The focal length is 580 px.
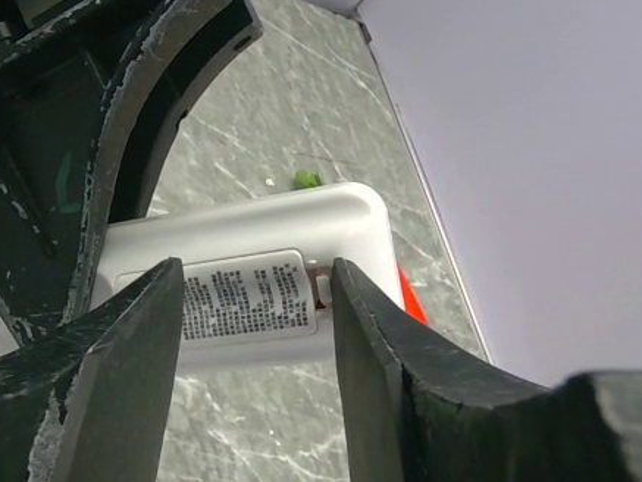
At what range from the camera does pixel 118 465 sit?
0.092 metres

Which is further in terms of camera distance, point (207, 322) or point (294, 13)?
point (294, 13)

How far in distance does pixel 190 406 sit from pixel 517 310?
1.516ft

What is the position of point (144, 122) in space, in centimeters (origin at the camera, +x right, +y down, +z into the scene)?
(-5.6, -3.7, 17.6)

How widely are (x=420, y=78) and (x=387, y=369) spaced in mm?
835

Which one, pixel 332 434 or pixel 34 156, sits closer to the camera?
pixel 34 156

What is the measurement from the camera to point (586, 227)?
27.19 inches

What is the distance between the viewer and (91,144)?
143 mm

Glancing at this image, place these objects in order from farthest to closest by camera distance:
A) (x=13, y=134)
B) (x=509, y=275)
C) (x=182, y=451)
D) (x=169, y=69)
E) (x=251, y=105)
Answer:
(x=509, y=275)
(x=251, y=105)
(x=182, y=451)
(x=169, y=69)
(x=13, y=134)

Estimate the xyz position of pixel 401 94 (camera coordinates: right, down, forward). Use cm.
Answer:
(12.3, -22.6, 88.8)

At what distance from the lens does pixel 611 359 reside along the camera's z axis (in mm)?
671

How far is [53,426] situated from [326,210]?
0.099 metres

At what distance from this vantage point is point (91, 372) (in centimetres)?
7.8

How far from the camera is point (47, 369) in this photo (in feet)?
0.255

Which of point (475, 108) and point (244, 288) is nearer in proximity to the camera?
point (244, 288)

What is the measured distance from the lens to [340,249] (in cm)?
15.1

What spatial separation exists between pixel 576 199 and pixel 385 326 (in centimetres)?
66.7

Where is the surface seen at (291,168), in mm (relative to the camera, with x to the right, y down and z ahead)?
(-34, -83, 656)

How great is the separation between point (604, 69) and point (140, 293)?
2.281 ft

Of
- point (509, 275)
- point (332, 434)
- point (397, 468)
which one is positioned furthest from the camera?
point (509, 275)

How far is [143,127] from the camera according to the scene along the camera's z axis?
0.578ft

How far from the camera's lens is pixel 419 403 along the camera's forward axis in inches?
2.57

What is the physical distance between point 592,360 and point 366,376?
0.675 metres
